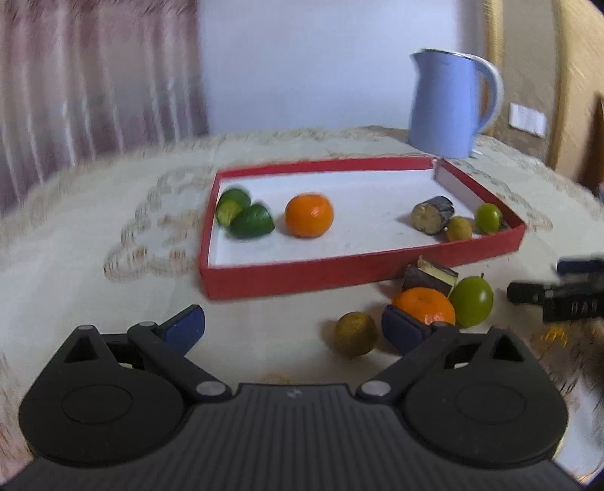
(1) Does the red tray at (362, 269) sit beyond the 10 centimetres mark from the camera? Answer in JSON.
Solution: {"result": true}
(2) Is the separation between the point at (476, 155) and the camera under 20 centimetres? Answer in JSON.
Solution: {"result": false}
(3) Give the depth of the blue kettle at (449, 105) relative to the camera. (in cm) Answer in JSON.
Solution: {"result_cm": 45.7}
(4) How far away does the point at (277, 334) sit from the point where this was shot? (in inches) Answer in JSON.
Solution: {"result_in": 6.9}
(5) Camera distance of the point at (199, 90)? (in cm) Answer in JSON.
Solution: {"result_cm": 116.6}
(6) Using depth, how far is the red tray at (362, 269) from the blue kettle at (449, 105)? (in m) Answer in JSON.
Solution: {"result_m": 0.469}
